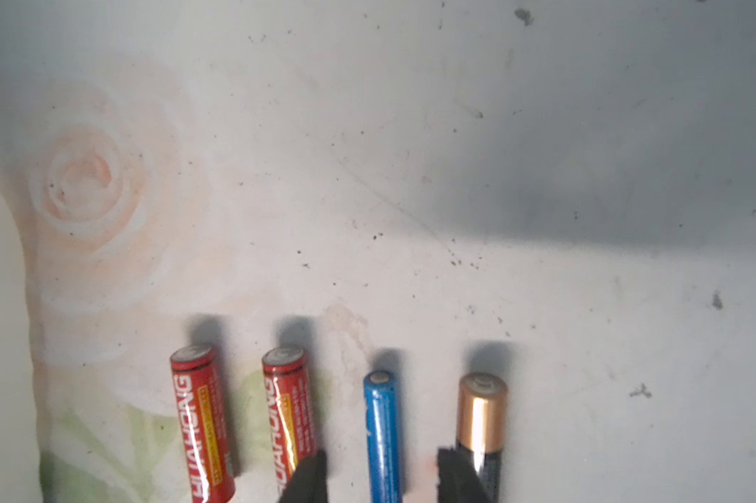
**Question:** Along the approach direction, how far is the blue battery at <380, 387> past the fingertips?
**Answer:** About 0.042 meters along the axis.

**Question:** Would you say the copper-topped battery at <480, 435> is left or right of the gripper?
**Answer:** Looks like right.

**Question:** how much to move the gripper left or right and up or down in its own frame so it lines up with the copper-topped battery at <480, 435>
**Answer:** You'd move 0.032 meters to the right and 0.031 meters down.

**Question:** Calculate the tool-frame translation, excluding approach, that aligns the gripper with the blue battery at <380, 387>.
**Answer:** To line the gripper up with the blue battery at <380, 387> in its own frame, it should move 0.004 meters to the right and 0.025 meters down.

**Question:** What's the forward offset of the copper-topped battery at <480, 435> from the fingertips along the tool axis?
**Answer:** Approx. 0.032 meters.

